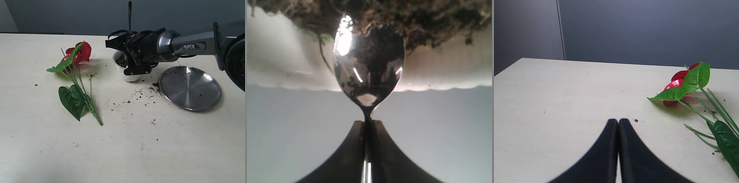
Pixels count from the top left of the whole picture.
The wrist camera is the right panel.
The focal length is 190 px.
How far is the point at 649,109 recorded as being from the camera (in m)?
0.460

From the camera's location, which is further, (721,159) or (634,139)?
(721,159)

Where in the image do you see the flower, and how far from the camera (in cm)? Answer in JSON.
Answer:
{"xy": [679, 81], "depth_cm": 47.8}

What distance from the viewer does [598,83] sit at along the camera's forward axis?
1.871ft

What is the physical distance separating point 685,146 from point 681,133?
0.119 ft

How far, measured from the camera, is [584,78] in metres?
0.592

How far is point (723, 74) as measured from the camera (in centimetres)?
64.8

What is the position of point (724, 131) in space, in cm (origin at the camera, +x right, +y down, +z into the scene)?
(19.1, 8.5, 33.6)

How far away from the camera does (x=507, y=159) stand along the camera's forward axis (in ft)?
1.070

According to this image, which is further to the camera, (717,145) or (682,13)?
(682,13)

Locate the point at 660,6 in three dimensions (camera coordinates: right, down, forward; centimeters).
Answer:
(17.8, -30.3, 75.3)

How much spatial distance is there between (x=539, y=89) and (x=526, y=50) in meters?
0.445

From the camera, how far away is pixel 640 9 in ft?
2.509

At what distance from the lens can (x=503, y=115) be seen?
42.9cm

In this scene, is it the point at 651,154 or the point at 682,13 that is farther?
the point at 682,13

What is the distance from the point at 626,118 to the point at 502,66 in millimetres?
788

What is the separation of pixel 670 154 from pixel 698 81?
0.595 feet

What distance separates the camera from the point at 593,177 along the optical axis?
0.197 feet
